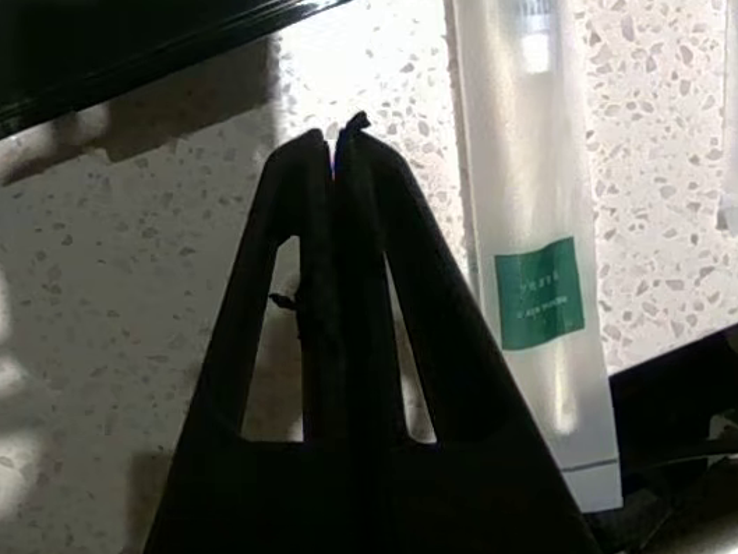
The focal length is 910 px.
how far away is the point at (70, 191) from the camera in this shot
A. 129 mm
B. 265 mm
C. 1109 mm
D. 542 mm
B
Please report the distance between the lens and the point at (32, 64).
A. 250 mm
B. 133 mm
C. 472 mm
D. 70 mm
A
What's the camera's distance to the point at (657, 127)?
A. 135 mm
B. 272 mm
B
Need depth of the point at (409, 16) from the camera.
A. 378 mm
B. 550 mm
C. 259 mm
C
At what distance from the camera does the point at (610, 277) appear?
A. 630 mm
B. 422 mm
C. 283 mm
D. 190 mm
C
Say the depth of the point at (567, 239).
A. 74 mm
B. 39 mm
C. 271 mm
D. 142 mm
C
